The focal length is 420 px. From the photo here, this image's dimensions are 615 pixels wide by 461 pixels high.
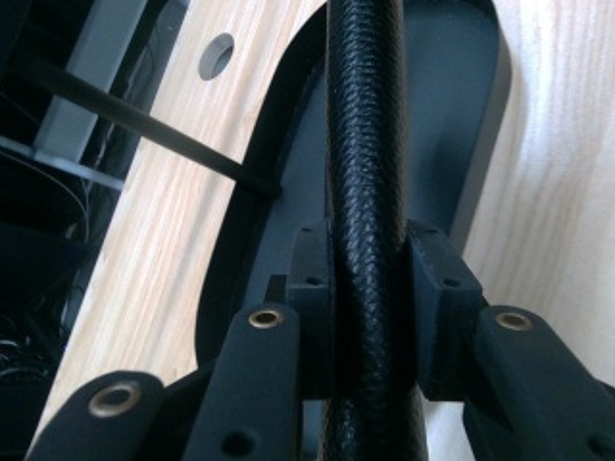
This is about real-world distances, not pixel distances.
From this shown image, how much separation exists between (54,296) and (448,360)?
1.931 m

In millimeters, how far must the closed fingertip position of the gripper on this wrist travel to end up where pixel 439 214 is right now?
128

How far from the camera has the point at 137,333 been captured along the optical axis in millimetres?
366

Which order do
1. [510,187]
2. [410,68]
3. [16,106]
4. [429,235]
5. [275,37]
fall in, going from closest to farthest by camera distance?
[429,235] < [510,187] < [410,68] < [275,37] < [16,106]

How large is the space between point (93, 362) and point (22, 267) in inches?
56.95

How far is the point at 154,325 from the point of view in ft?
1.162

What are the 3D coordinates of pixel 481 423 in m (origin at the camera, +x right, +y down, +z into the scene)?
(0.030, 0.033, 0.069)

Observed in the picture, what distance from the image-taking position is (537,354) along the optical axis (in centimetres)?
6.2

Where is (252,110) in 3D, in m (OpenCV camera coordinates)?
(-0.045, -0.100, 0.351)

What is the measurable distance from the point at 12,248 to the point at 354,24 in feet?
5.751

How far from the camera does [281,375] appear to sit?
2.36 inches

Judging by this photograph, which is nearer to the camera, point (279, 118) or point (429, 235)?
point (429, 235)

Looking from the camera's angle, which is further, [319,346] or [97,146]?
[97,146]

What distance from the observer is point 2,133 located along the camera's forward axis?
140.8 centimetres

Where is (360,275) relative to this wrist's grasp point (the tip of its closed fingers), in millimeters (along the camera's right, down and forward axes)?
(-3, 2, -21)

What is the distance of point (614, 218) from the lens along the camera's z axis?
0.178 m

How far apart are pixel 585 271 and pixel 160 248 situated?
323mm

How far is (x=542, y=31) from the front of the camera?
0.714 feet

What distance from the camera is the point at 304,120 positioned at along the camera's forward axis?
12.06 inches

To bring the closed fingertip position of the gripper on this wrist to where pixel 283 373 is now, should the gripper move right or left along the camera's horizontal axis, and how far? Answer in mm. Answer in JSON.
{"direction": "left", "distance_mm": 18}

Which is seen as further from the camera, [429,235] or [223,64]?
[223,64]

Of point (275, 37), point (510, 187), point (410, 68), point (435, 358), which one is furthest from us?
point (275, 37)

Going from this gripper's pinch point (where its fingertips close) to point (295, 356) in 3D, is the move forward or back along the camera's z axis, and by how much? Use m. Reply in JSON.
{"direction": "back", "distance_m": 0.049}

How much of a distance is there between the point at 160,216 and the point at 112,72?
4.281 ft

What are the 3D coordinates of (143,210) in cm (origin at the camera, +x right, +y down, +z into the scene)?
(-16.0, -2.0, 41.3)

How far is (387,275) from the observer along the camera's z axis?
92 millimetres

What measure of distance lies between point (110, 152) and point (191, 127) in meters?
1.332
